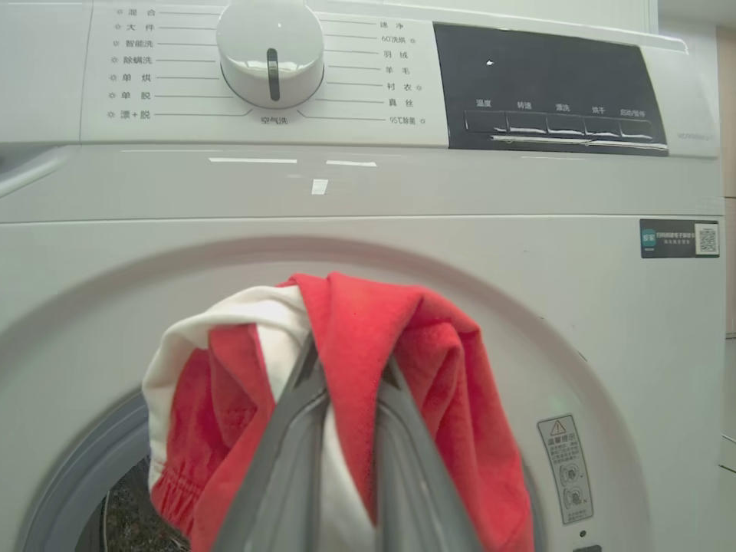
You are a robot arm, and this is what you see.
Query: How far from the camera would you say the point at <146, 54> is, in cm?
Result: Roughly 17 centimeters from the viewpoint.
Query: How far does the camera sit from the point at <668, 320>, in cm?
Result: It's 22 centimeters away.
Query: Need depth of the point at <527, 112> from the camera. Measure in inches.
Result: Its depth is about 8 inches.
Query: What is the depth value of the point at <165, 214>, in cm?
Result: 17 centimeters or so.
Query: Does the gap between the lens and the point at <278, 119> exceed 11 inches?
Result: Nope.
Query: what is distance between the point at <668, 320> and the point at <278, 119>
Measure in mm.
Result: Straight line: 245 millimeters.
